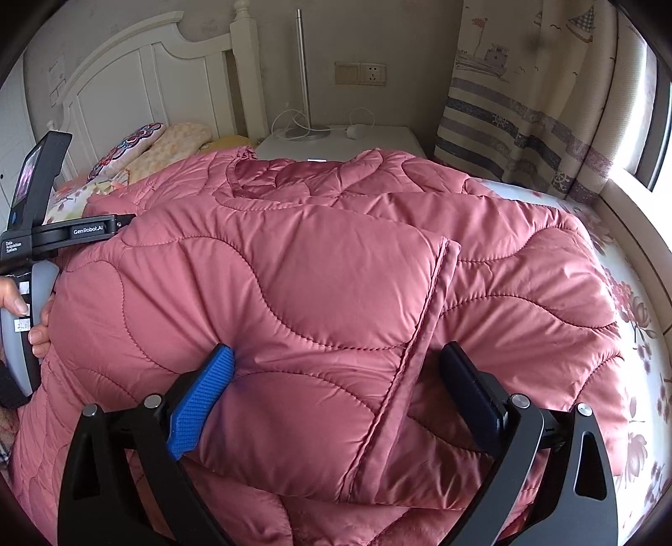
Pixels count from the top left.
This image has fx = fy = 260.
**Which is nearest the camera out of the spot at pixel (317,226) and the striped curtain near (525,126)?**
the spot at pixel (317,226)

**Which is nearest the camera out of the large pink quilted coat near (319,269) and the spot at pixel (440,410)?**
the spot at pixel (440,410)

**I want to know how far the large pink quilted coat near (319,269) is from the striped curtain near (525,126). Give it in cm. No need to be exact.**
approx. 53 cm

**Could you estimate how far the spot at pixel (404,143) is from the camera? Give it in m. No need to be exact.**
approx. 0.70 m

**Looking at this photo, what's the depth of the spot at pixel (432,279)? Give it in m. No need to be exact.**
approx. 0.11 m

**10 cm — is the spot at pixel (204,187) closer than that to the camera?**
no

